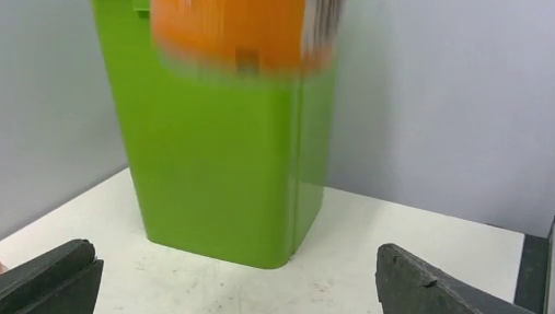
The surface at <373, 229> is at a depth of 29.0 inches.
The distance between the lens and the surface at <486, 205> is 31.4 inches.
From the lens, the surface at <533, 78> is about 27.8 inches away.
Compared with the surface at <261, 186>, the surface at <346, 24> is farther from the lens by 8.8 inches.
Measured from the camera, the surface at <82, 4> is 30.7 inches away.
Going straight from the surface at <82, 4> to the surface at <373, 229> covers 23.4 inches.
